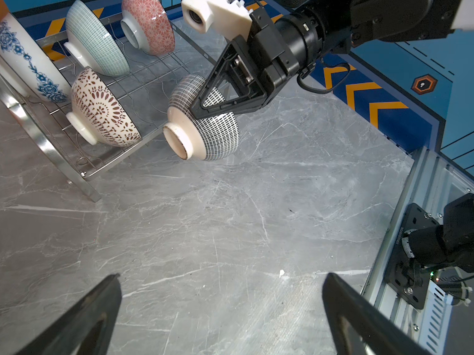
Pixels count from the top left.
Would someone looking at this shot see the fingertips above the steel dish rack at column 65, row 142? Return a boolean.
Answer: False.
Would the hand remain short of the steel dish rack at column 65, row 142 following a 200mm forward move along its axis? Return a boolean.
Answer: True
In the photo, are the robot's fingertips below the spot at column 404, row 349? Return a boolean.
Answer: False.
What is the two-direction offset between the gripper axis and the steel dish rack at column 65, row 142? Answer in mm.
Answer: To line the gripper up with the steel dish rack at column 65, row 142 in its own frame, it should move 271mm left and 38mm down.
